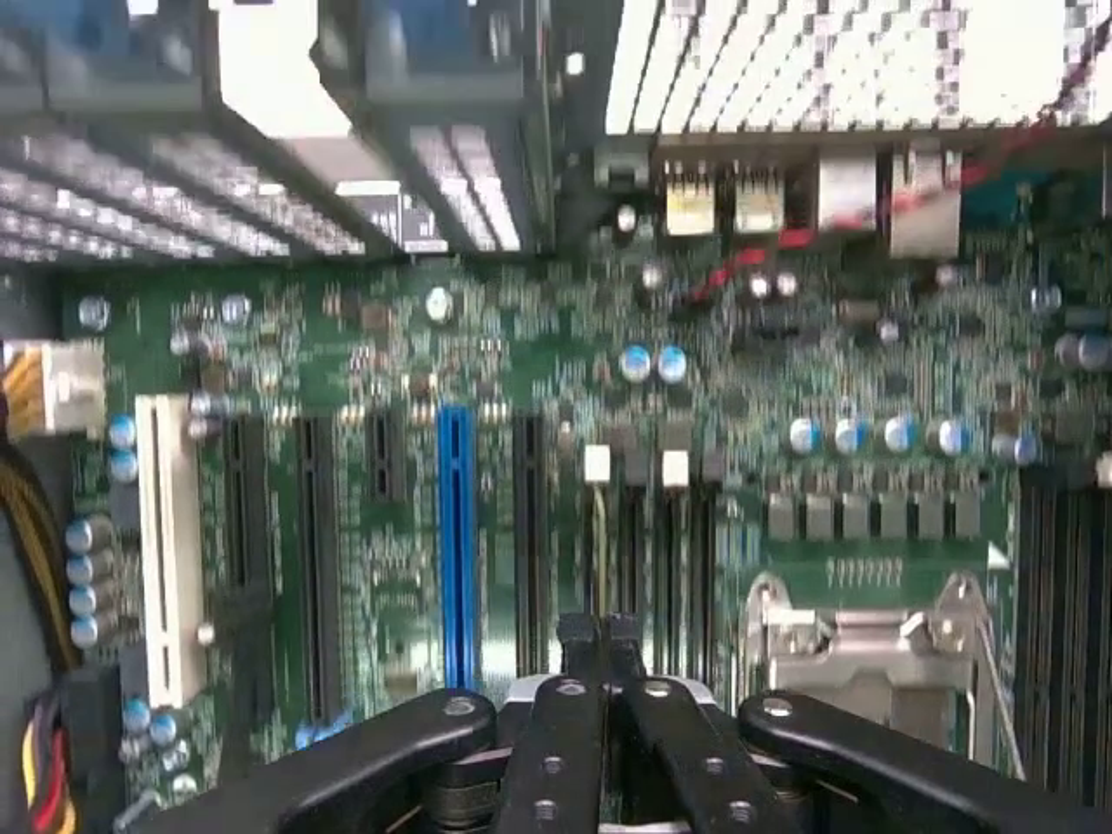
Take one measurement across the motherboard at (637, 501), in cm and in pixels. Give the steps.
True size ~ 27.1 cm
Edge pixels: (73, 522), (1017, 487)
Size in the image = sqrt((1017 - 73)**2 + (522 - 487)**2) = 945 px
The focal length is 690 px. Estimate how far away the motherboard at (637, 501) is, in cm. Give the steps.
Distance = focal length * true size / size in the image = 690 * 27.1 / 945 = 19.8 cm
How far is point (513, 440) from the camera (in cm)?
19.3
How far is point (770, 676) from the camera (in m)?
0.193
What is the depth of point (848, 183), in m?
0.163
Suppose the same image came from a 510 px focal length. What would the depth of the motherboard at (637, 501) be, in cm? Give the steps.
Distance = focal length * true size / size in the image = 510 * 27.1 / 945 = 14.6 cm
